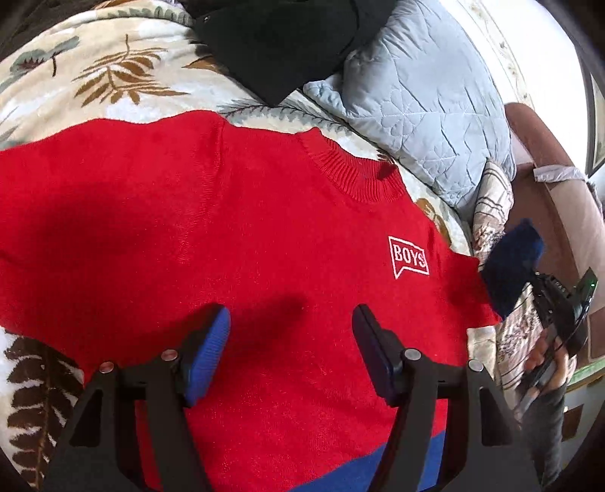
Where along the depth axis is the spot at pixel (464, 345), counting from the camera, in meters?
0.241

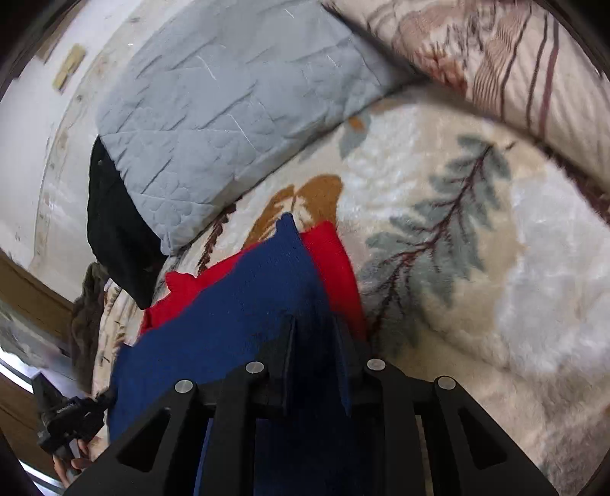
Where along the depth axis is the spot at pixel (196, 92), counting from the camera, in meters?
0.215

